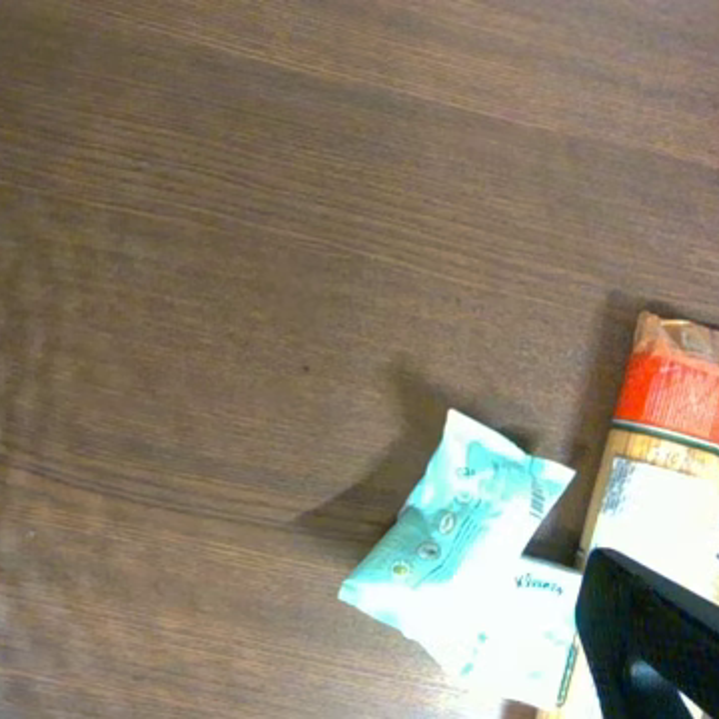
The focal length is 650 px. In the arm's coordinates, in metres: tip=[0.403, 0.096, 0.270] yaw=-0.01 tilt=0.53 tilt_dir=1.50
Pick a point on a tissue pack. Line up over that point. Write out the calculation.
Tissue pack: pixel (462, 538)
Where the gripper would land: (244, 454)
Error right in the picture ≈ 0.114 m
Error up in the picture ≈ -0.040 m
Picture right, in the arm's axes = (cos(yaw), sin(yaw)) = (cos(-0.01), sin(-0.01)) = (1.000, -0.010)
Picture up, in the arm's axes = (-sin(yaw), cos(yaw)) = (0.010, 1.000)
Move = error right × picture right + error up × picture up = 0.114 × (1.000, -0.010) + (-0.040) × (0.010, 1.000) = (0.114, -0.041) m
Goal = tip + move = (0.403, 0.096) + (0.114, -0.041) = (0.517, 0.055) m
Length of the move = √(0.114² + (-0.041)²) = 0.121 m
Lined up to begin with (within 0.02 m)? 0.121 ≥ 0.02, so no
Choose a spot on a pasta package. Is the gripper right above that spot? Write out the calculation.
Pasta package: pixel (690, 460)
Where the gripper would land: (244, 454)
Error right in the picture ≈ 0.243 m
Error up in the picture ≈ 0.000 m
Picture right, in the arm's axes = (cos(yaw), sin(yaw)) = (cos(-0.01), sin(-0.01)) = (1.000, -0.010)
Picture up, in the arm's axes = (-sin(yaw), cos(yaw)) = (0.010, 1.000)
Move = error right × picture right + error up × picture up = 0.243 × (1.000, -0.010) + 0.000 × (0.010, 1.000) = (0.243, -0.002) m
Goal = tip + move = (0.403, 0.096) + (0.243, -0.002) = (0.646, 0.094) m
Length of the move = √(0.243² + (-0.002)²) = 0.243 m
Lined up (within 0.02 m)? 0.243 ≥ 0.02, so no
